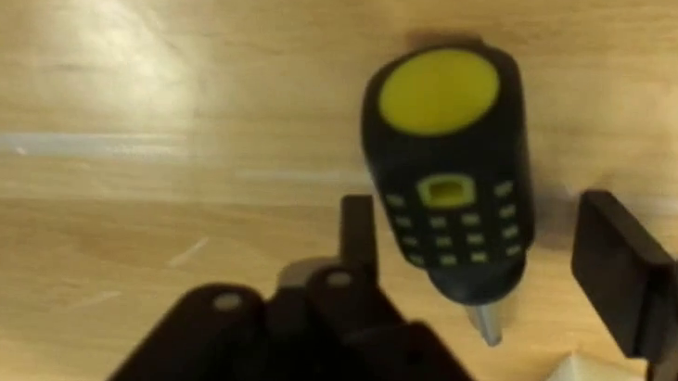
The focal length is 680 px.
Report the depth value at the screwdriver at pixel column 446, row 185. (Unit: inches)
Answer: roughly 5.1 inches
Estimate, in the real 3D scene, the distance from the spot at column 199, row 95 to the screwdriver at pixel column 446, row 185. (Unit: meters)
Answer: roughly 0.065 meters
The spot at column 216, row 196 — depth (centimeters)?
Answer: roughly 18.2 centimeters
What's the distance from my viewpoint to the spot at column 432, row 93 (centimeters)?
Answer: roughly 12.9 centimeters
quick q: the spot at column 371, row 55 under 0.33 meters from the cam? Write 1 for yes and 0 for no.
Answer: 1
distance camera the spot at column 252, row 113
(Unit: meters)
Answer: roughly 0.162 meters
